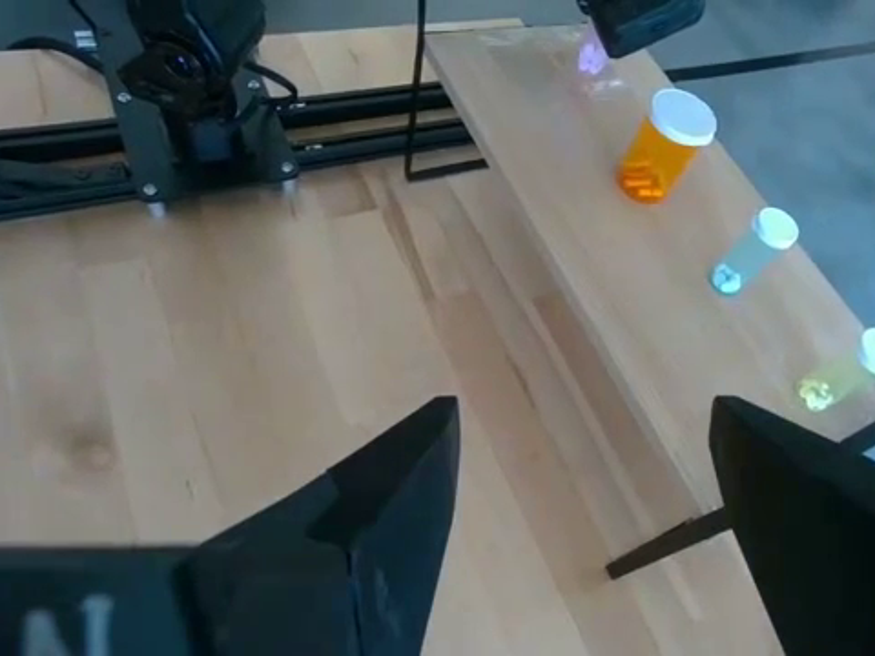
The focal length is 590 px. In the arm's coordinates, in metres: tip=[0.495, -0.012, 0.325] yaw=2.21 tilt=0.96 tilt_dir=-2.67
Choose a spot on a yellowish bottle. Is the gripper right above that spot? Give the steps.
Yellowish bottle: at (852, 372)
Where the gripper would land: (422, 628)
Error right in the image ≈ 0.218 m
Error up in the image ≈ 0.116 m
Image right, in the arm's axes = (cos(yaw), sin(yaw)) = (cos(2.21), sin(2.21)) = (-0.597, 0.803)
Image up, in the arm's axes = (-sin(yaw), cos(yaw)) = (-0.803, -0.597)
Move = error right * image right + error up * image up = 0.218 * (-0.597, 0.803) + 0.116 * (-0.803, -0.597) = (-0.223, 0.106) m
Goal = tip + move = (0.495, -0.012) + (-0.223, 0.106) = (0.272, 0.094) m
Distance to move = sqrt((-0.223)^2 + 0.106^2) = 0.247 m
Lined up (within 0.02 m)? 0.247 >= 0.02, so no
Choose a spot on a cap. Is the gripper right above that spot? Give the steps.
Cap: at (773, 226)
Where the gripper would land: (422, 628)
Error right in the image ≈ 0.174 m
Error up in the image ≈ 0.199 m
Image right, in the arm's axes = (cos(yaw), sin(yaw)) = (cos(2.21), sin(2.21)) = (-0.597, 0.803)
Image up, in the arm's axes = (-sin(yaw), cos(yaw)) = (-0.803, -0.597)
Move = error right * image right + error up * image up = 0.174 * (-0.597, 0.803) + 0.199 * (-0.803, -0.597) = (-0.264, 0.021) m
Goal = tip + move = (0.495, -0.012) + (-0.264, 0.021) = (0.231, 0.009) m
Distance to move = sqrt((-0.264)^2 + 0.021^2) = 0.265 m
Lined up (within 0.02 m)? 0.265 >= 0.02, so no
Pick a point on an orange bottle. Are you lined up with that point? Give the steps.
Orange bottle: at (677, 130)
Where the gripper would land: (422, 628)
Error right in the image ≈ 0.117 m
Error up in the image ≈ 0.261 m
Image right, in the arm's axes = (cos(yaw), sin(yaw)) = (cos(2.21), sin(2.21)) = (-0.597, 0.803)
Image up, in the arm's axes = (-sin(yaw), cos(yaw)) = (-0.803, -0.597)
Move = error right * image right + error up * image up = 0.117 * (-0.597, 0.803) + 0.261 * (-0.803, -0.597) = (-0.279, -0.062) m
Goal = tip + move = (0.495, -0.012) + (-0.279, -0.062) = (0.216, -0.074) m
Distance to move = sqrt((-0.279)^2 + (-0.062)^2) = 0.286 m
Lined up (within 0.02 m)? 0.286 >= 0.02, so no
